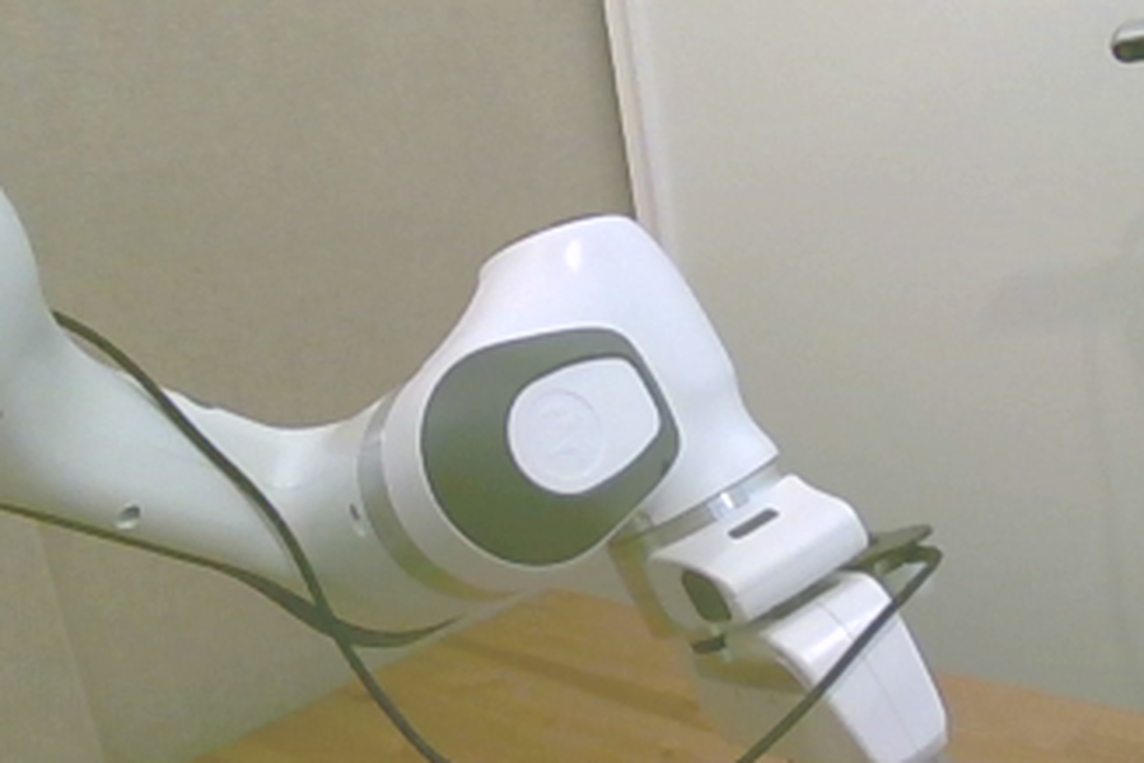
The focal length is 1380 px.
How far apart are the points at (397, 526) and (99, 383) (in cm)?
12.5
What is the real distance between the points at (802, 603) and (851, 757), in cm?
6.4
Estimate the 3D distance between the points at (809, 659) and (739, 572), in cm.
4.2
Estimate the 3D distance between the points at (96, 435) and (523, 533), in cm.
16.5
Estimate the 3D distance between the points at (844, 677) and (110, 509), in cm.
28.1
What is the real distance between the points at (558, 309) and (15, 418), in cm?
19.4
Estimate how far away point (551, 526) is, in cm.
49.7
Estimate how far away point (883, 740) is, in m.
0.517
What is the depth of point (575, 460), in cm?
50.5
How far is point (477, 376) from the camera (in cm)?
49.9
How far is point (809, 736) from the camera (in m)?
0.570
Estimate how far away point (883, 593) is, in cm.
53.2
